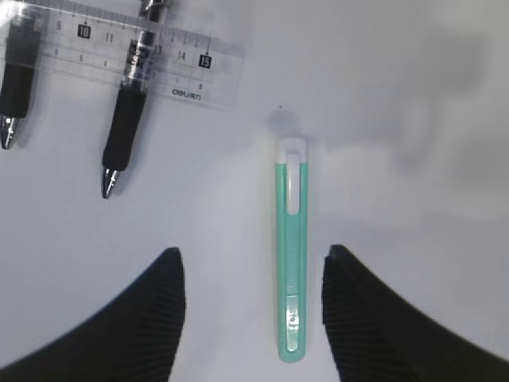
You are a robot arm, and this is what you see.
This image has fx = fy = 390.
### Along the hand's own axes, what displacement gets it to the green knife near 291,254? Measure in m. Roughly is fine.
Shift 0.02 m right, 0.04 m down and 0.06 m forward.

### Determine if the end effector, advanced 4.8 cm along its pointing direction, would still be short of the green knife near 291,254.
yep

